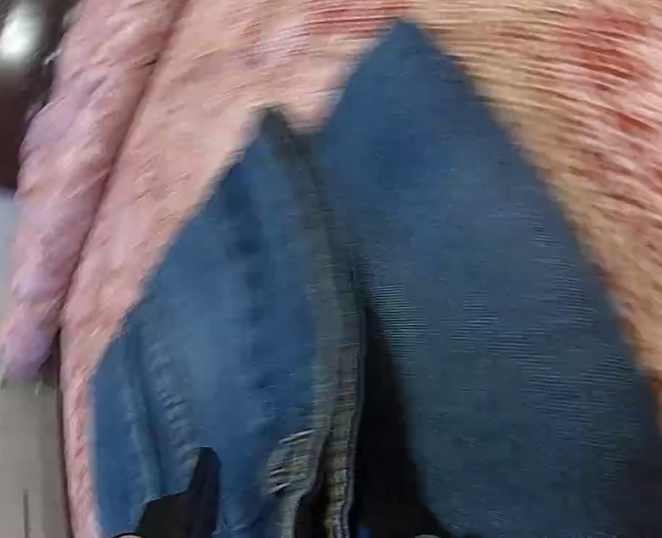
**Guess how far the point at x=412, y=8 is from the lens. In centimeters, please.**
About 17.0 cm.

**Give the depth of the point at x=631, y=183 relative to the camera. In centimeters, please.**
About 8.9 cm.

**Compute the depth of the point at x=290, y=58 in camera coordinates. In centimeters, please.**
About 24.1 cm.

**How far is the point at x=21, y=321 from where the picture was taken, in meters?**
About 0.809 m.

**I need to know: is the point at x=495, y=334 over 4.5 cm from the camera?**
Yes.

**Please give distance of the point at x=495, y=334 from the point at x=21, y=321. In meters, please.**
About 0.999 m.

